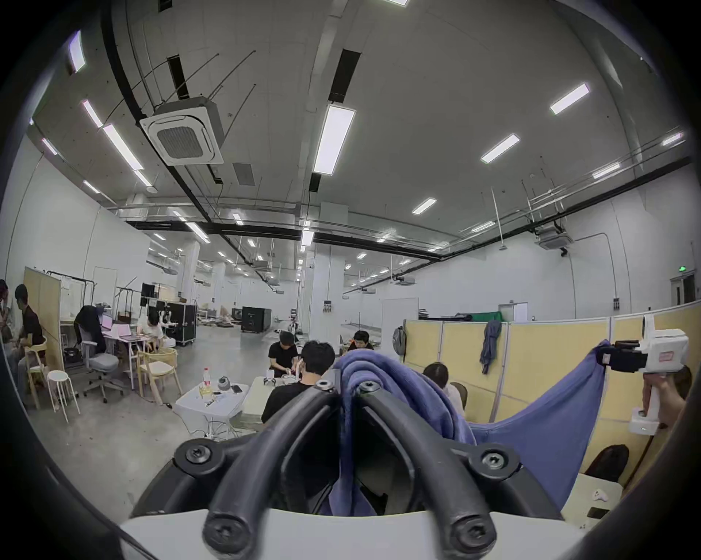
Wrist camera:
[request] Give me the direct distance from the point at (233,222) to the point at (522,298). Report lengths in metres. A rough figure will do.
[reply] 10.7 m.
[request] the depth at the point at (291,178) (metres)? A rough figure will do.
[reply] 5.5 m.
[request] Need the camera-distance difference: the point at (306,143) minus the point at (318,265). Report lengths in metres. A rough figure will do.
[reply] -2.6 m.
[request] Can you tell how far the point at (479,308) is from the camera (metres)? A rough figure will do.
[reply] 7.5 m.
